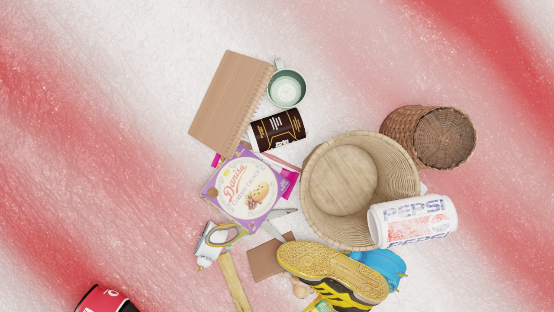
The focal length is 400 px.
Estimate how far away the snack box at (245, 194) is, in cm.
87.0
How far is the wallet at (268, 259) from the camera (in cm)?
91.0
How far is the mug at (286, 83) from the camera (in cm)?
86.2
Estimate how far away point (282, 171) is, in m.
0.912
